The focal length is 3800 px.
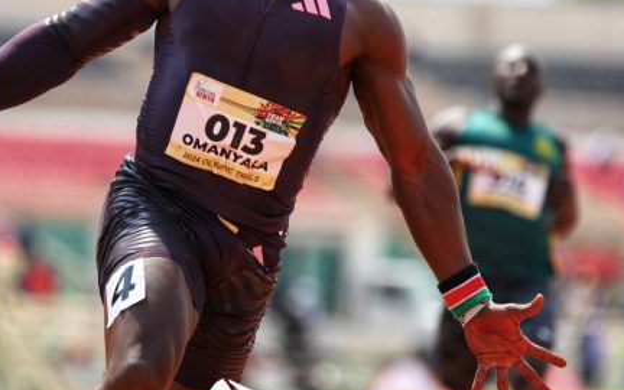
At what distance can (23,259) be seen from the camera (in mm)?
59369

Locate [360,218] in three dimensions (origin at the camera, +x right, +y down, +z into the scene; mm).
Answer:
(1011, 498, 79335)

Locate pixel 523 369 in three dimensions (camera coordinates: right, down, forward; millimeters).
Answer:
(583, 480, 10472)

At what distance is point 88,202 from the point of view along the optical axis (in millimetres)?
78233

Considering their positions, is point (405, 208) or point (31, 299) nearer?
point (405, 208)

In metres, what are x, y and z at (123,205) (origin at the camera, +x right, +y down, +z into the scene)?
(-0.53, 0.03, 10.63)

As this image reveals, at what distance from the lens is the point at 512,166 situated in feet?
61.4

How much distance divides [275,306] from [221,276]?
35.1 meters

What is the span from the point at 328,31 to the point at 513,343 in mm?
1017

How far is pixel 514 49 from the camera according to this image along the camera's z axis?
19.2 metres

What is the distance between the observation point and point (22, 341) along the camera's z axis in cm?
3694

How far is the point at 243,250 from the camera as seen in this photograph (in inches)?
422

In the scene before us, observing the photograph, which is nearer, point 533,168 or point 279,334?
point 533,168

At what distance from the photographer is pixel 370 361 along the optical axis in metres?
53.8

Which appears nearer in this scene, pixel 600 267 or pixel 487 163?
pixel 487 163

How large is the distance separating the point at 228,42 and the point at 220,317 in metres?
0.80

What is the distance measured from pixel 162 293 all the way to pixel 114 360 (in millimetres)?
284

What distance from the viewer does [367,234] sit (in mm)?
79341

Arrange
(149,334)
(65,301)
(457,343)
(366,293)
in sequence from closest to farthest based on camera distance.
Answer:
(149,334)
(457,343)
(65,301)
(366,293)

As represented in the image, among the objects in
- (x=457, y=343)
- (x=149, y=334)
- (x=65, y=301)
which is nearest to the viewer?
(x=149, y=334)

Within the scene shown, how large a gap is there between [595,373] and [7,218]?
13723mm

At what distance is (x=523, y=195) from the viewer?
18.6m

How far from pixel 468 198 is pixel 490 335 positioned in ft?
26.2
